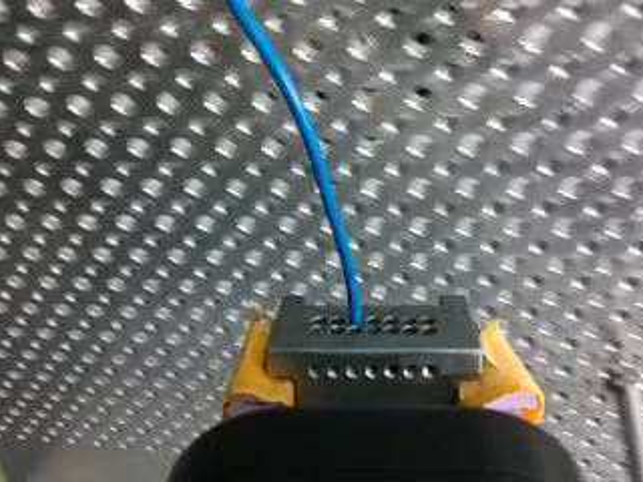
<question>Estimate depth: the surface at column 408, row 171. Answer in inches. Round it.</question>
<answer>10 in</answer>
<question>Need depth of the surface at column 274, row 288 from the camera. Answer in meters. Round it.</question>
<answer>0.30 m</answer>
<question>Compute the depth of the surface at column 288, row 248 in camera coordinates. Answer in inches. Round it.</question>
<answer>11 in</answer>
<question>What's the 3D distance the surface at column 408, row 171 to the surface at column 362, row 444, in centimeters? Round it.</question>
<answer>18 cm</answer>
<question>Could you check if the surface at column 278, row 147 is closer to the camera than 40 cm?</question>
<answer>Yes</answer>
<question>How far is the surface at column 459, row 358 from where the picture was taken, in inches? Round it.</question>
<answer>4 in</answer>
